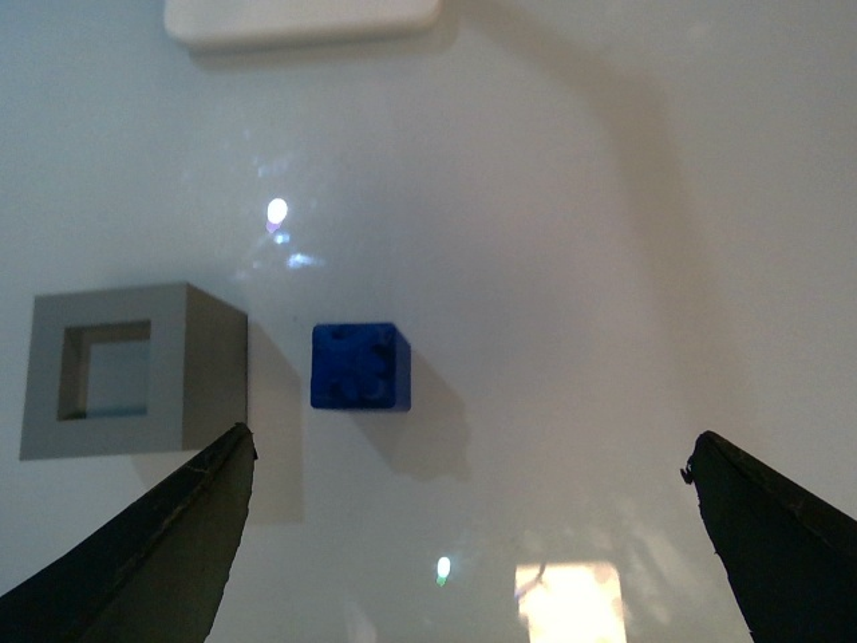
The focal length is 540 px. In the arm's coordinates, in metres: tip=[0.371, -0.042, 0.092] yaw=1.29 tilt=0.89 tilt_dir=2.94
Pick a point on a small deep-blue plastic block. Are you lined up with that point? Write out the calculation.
Small deep-blue plastic block: pixel (359, 365)
Where the gripper would land, going straight down: (474, 505)
Error right in the image: about -0.058 m
Error up in the image: about 0.065 m
Image right, in the arm's axes = (cos(yaw), sin(yaw)) = (cos(1.29), sin(1.29)) = (0.277, 0.961)
Image up, in the arm's axes = (-sin(yaw), cos(yaw)) = (-0.961, 0.277)
Move = error right * image right + error up * image up = -0.058 * (0.277, 0.961) + 0.065 * (-0.961, 0.277) = (-0.079, -0.038) m
Target = tip + move = (0.371, -0.042) + (-0.079, -0.038) = (0.292, -0.080) m
Length of the move = sqrt((-0.079)^2 + (-0.038)^2) = 0.088 m
Lined up (within 0.02 m)? 0.088 >= 0.02, so no
